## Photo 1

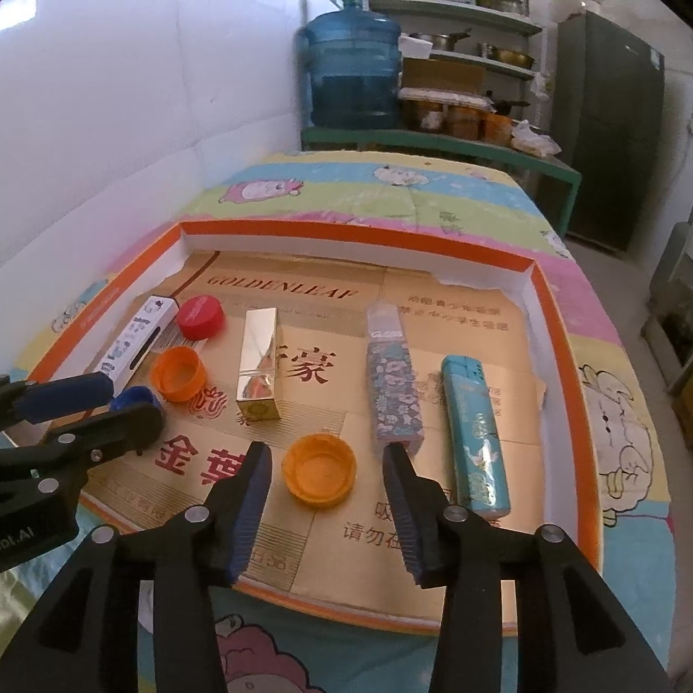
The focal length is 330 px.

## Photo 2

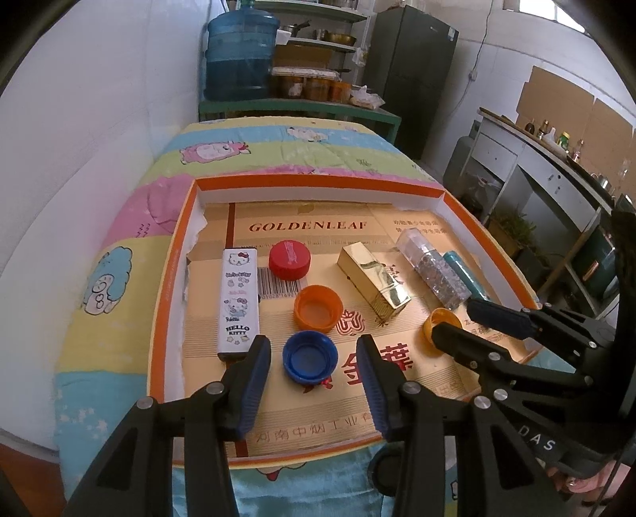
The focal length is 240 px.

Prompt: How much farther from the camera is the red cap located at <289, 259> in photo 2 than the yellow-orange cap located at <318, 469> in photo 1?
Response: 35 millimetres

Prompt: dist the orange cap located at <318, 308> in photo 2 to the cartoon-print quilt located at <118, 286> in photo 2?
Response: Approximately 159 millimetres

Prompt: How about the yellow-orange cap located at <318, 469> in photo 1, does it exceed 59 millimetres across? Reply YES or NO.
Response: NO

